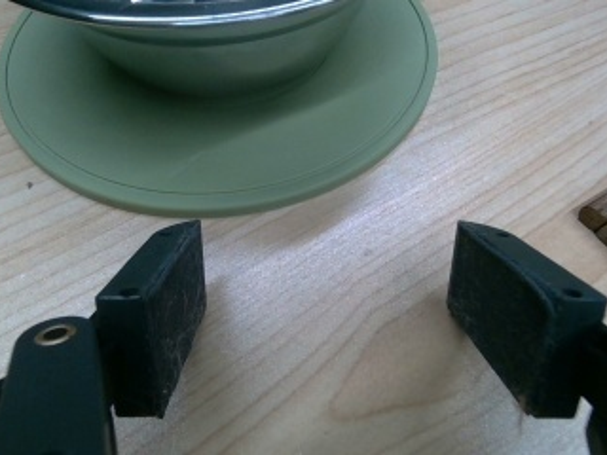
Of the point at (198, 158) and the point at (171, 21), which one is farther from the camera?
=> the point at (198, 158)
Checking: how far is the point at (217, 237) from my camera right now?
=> 0.115 m
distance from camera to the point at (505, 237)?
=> 0.083 m
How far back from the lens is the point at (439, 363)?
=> 0.100 m
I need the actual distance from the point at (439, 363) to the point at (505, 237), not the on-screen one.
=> 0.036 m
